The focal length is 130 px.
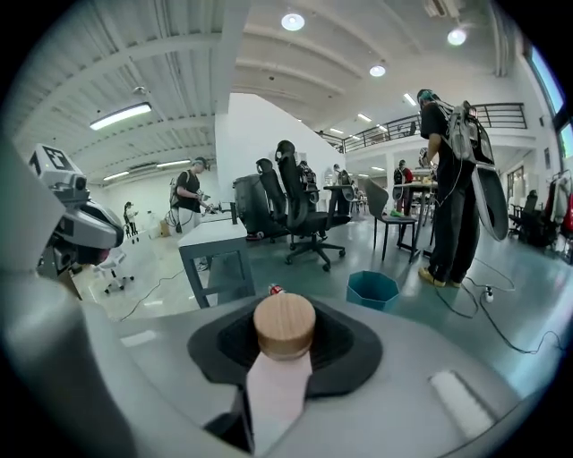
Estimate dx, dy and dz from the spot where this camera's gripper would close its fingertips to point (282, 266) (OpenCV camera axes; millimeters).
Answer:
(-33, 319, 1194)

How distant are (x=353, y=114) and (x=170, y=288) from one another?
29.006ft

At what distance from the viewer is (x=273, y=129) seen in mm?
2868

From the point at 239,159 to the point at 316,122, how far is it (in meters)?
6.229

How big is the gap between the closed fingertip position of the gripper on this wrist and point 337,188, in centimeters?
106.2

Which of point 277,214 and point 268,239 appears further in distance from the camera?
point 268,239

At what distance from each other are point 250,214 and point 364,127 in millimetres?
8215

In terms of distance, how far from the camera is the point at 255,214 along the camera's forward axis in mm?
2094

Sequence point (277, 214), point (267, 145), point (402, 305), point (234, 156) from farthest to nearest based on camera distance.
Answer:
1. point (267, 145)
2. point (234, 156)
3. point (277, 214)
4. point (402, 305)

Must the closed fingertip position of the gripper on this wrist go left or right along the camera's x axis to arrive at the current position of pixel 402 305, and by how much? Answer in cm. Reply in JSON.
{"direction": "right", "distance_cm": 75.2}

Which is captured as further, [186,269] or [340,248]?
[340,248]

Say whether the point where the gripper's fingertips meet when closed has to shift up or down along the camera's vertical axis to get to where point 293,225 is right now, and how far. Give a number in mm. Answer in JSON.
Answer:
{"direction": "up", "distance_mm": 75}

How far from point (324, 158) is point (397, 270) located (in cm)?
372.6

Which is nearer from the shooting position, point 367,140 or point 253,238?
point 253,238

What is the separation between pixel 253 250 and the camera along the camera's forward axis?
5.752ft

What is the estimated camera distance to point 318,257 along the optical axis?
4.713 feet

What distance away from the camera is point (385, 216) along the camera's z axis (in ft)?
3.935

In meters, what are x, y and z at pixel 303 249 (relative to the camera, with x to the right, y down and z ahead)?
(0.177, 0.210, 1.346)

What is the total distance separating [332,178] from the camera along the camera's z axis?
3.960 meters

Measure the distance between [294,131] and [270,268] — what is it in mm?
3564

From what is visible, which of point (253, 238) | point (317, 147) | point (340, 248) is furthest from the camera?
point (317, 147)

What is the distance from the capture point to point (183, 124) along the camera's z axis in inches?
76.43

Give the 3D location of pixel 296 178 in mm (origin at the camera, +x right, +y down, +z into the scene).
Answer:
(83, -405, 1052)

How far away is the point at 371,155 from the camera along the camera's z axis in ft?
15.054

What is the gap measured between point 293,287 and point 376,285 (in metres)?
0.587

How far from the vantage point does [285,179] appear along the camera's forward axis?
1.137 metres

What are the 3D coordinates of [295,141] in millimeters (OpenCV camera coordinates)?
(250, -2305, 3221)
